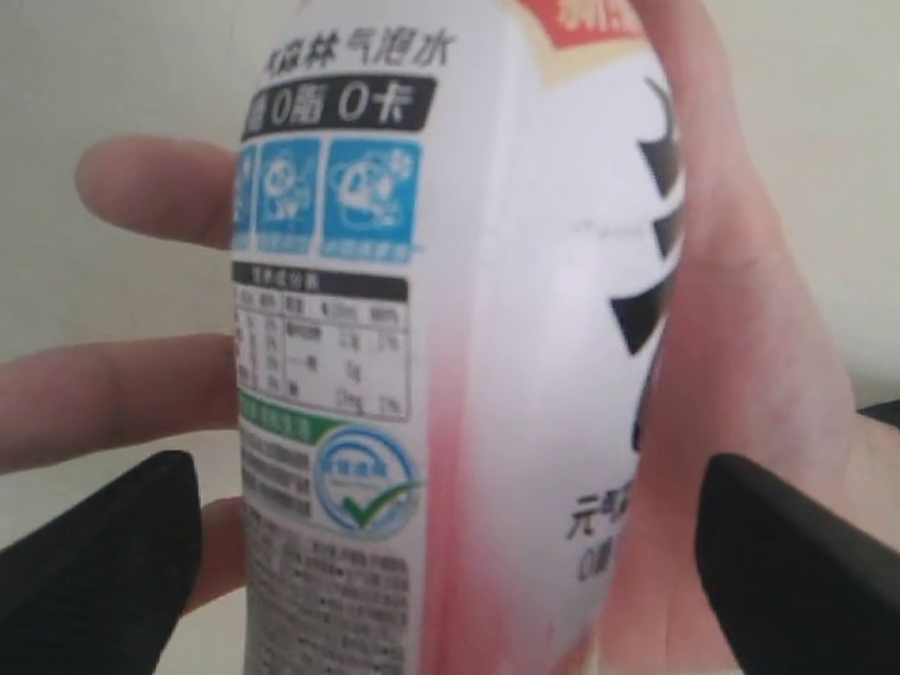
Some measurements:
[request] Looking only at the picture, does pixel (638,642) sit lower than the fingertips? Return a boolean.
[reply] True
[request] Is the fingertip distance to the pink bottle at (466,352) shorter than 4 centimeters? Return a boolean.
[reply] False
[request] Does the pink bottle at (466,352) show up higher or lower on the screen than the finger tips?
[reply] Higher
